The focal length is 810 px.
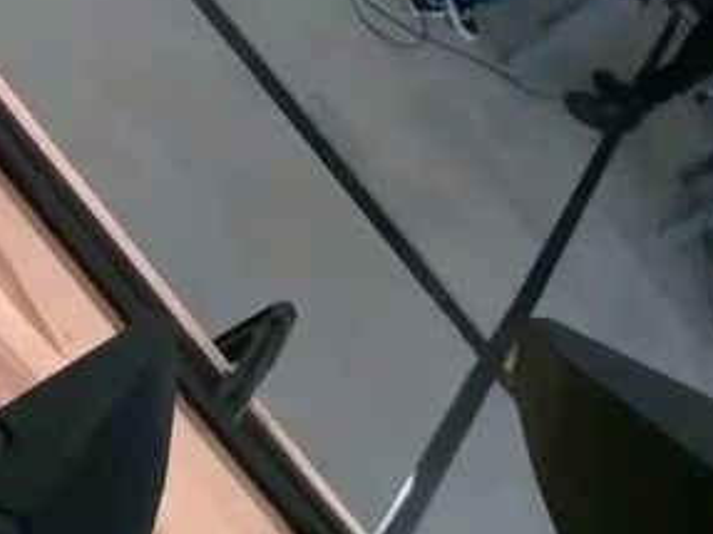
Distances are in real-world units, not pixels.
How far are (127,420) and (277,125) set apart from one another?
6.701ft

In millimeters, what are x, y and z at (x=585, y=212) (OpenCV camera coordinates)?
(831, -206, 3071)

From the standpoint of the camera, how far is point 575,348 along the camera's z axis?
0.097 meters

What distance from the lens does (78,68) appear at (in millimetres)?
1709

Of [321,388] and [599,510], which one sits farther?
[321,388]

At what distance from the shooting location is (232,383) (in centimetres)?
49.3

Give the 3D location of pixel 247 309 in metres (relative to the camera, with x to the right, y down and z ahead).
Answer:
(-0.242, 0.091, 1.756)

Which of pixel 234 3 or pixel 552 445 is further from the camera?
pixel 234 3

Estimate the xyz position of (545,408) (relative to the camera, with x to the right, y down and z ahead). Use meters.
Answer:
(0.022, 0.017, 0.100)

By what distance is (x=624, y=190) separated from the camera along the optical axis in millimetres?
3402

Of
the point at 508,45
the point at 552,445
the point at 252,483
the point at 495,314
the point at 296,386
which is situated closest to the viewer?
the point at 552,445

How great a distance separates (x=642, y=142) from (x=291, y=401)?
2.592 metres

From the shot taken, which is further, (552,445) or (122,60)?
(122,60)

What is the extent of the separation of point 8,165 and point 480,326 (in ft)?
6.354

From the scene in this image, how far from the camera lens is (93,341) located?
0.470 m

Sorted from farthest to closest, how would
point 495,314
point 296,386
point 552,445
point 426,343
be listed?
point 495,314 → point 426,343 → point 296,386 → point 552,445

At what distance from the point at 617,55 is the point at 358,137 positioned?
7.022ft

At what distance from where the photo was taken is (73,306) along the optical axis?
1.541ft

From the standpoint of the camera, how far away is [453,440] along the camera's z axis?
2039 millimetres

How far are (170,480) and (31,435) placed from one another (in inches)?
16.68

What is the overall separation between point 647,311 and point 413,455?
148.6cm

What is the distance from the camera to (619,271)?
119.94 inches

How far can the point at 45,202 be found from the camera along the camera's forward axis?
18.69 inches
